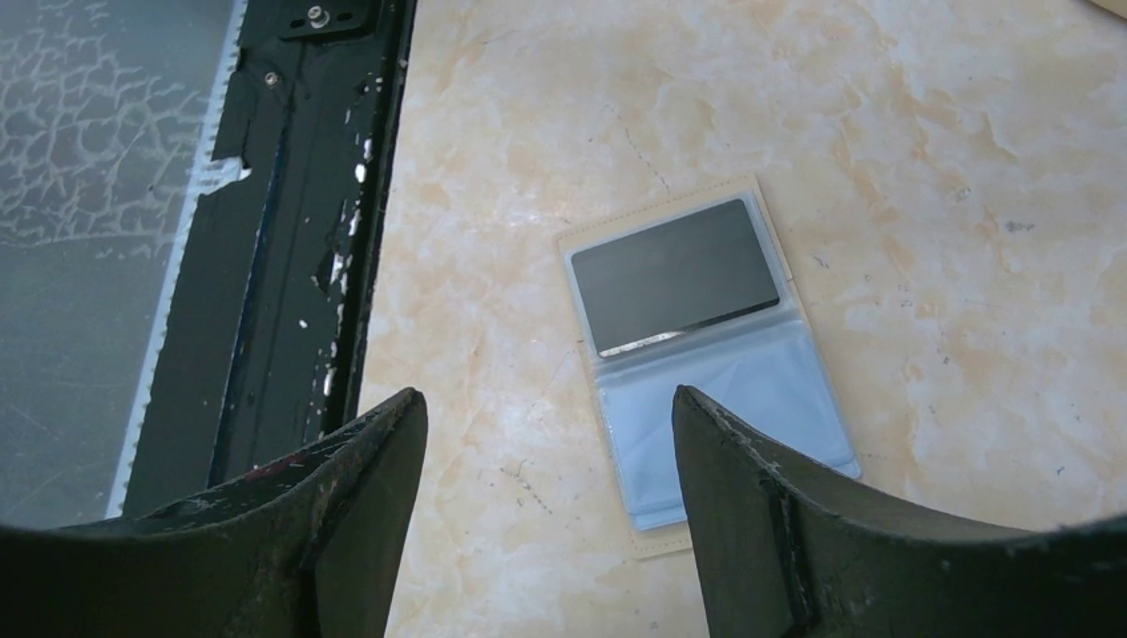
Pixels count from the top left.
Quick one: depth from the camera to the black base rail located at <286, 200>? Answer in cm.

34.5 centimetres.

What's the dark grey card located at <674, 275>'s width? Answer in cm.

5.2 centimetres.

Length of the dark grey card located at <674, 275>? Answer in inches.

3.4 inches.

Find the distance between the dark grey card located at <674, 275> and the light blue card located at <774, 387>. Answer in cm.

6.7 centimetres.

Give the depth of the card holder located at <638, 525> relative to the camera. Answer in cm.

24.6 centimetres.

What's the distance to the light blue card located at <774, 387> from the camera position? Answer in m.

0.246 metres.

